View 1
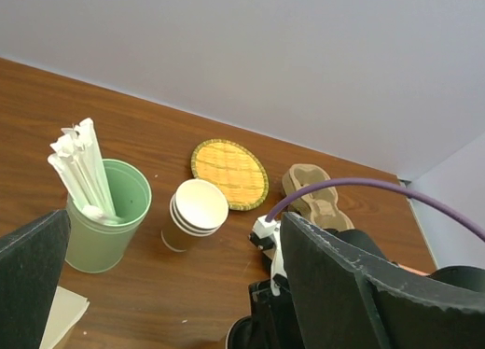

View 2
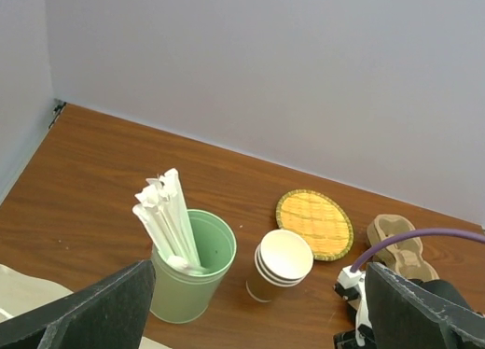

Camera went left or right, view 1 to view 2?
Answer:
left
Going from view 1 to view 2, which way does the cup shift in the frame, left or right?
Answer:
right
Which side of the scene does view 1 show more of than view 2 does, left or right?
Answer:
right
